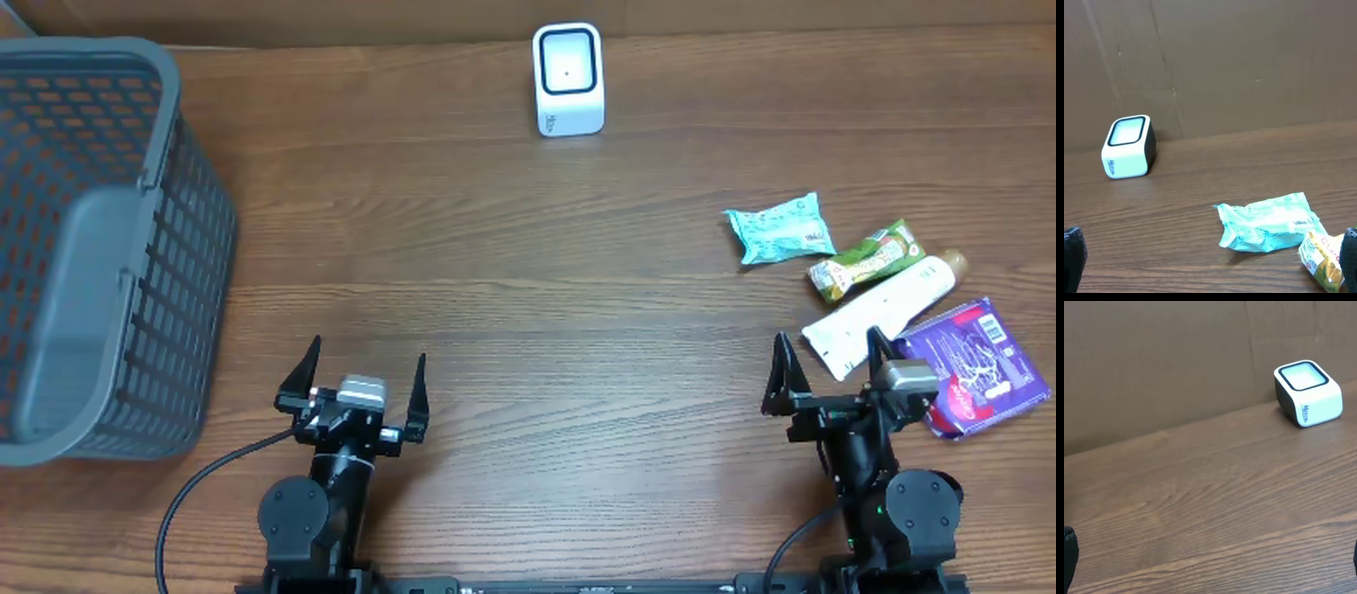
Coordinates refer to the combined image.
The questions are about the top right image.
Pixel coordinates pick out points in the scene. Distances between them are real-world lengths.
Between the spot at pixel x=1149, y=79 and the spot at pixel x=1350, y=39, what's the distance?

about 0.441 m

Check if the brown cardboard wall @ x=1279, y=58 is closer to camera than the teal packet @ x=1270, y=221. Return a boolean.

false

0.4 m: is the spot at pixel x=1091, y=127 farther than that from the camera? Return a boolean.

true

